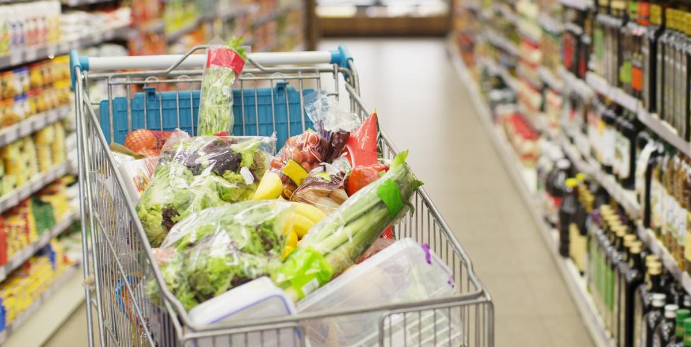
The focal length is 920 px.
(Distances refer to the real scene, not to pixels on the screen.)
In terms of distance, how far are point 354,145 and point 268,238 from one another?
0.44 m

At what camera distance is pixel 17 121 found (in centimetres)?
415

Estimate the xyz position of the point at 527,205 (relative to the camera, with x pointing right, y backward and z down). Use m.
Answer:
(1.21, -6.16, 0.22)

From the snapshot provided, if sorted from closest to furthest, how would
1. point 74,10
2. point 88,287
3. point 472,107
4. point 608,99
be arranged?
1. point 88,287
2. point 608,99
3. point 74,10
4. point 472,107

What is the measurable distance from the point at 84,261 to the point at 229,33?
8.00 m

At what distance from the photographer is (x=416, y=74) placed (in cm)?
1297

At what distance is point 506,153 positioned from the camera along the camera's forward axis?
742cm

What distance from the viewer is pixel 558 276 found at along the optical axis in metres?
4.79

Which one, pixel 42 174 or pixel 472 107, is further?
pixel 472 107

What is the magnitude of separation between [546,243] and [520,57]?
307 cm

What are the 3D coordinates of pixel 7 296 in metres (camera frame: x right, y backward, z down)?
(-1.40, -3.84, 0.51)

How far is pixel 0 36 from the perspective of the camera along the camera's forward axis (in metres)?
3.89

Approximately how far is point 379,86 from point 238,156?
9.85m

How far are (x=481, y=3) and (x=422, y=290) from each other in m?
9.58

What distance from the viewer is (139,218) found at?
1765 millimetres

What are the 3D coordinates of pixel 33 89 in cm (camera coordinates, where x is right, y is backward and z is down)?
(-148, -440, -40)

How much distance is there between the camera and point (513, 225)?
226 inches

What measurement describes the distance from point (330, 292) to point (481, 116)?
26.1 ft

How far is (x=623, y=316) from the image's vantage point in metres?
3.45

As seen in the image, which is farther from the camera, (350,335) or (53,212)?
(53,212)

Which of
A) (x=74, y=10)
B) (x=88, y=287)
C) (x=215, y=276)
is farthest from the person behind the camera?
(x=74, y=10)

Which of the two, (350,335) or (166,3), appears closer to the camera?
(350,335)

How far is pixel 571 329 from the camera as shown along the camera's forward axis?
4.08 metres
